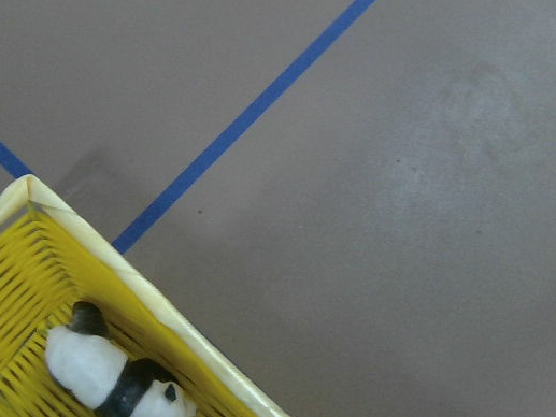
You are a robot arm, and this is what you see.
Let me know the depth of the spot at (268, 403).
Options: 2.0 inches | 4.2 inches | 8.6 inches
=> 8.6 inches
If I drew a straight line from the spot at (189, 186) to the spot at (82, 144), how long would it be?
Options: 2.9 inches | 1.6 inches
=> 2.9 inches
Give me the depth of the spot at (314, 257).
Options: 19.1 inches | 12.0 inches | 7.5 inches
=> 12.0 inches
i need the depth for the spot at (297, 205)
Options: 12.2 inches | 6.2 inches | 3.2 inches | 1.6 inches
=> 12.2 inches
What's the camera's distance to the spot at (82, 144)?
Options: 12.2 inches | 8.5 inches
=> 12.2 inches
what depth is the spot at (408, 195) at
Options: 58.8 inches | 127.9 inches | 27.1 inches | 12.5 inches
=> 12.5 inches
